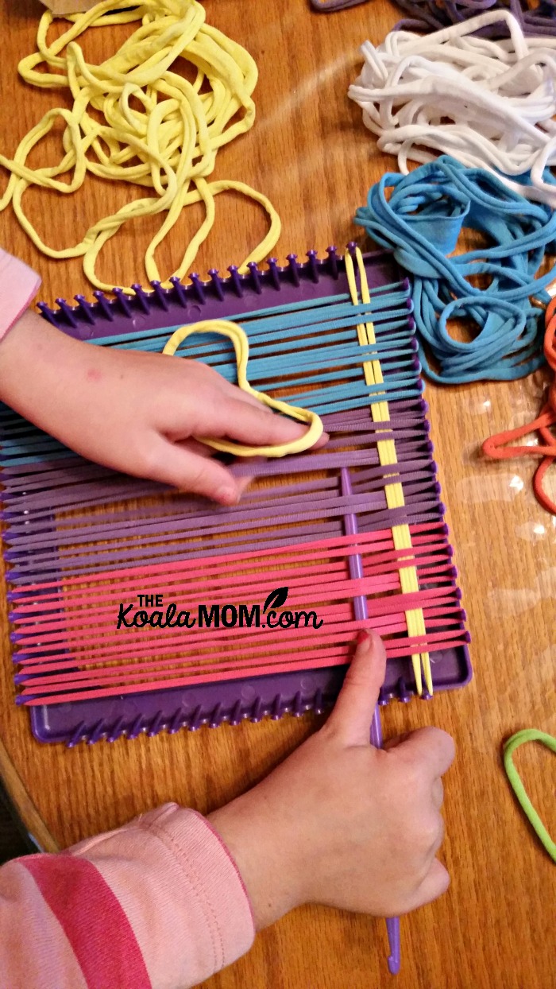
From the viewpoint of this photo, the purple weaving hook handle @ x=376, y=716 is 344 millimeters away.
The real-world distance between the stretched yellow loop on loom @ x=392, y=489 and the purple weaving hook handle @ x=376, y=716 is approximately 85 millimeters.
The distance from the camera to the stretched yellow loop on loom @ x=392, y=489 is 348 millimeters.
Measured from the camera, the point at x=524, y=393 is 355 millimeters away.
distance from the point at x=116, y=171 to the point at x=395, y=112 is roughly 117 millimeters
As the crow flies, the point at x=524, y=393 to the point at x=40, y=629 is 211 millimeters.
The distance from the camera to the point at x=395, y=112 is 374 millimeters.
